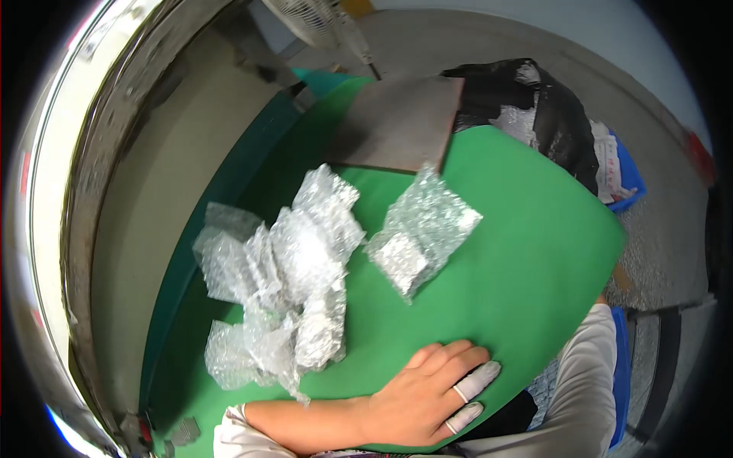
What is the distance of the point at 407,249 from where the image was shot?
24.7cm

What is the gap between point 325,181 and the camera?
0.234 m

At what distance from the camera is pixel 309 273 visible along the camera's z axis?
256mm

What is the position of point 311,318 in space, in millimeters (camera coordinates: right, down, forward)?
(-50, 73, 206)

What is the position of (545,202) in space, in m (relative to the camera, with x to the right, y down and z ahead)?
(0.195, -0.040, 0.199)

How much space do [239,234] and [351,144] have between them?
0.737 feet

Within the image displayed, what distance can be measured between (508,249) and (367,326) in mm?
180

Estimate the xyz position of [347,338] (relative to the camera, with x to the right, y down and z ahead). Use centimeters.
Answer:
(-2.2, 12.1, 26.7)

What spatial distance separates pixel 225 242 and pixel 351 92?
0.361 metres

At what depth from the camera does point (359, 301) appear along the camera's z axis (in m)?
0.275

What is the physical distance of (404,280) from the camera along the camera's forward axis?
0.236 meters

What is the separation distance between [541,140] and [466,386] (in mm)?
472

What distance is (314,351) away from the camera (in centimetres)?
18.9

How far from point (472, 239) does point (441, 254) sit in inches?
1.67

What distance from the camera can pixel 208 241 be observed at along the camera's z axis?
247 mm

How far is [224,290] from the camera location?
24.3 centimetres

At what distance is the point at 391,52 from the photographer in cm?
178.6
